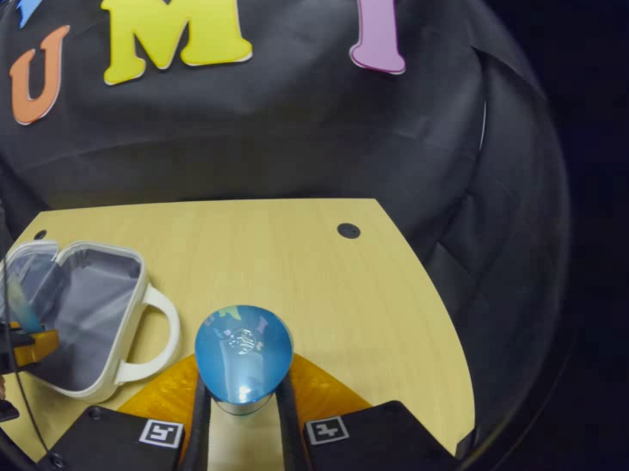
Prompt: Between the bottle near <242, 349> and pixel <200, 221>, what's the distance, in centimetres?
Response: 54.7 centimetres

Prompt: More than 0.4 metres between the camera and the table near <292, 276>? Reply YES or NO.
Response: YES

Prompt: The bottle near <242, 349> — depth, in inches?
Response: 3.6 inches

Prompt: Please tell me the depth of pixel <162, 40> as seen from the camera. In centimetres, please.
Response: 40.8 centimetres

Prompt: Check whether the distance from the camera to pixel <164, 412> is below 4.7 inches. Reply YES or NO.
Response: YES

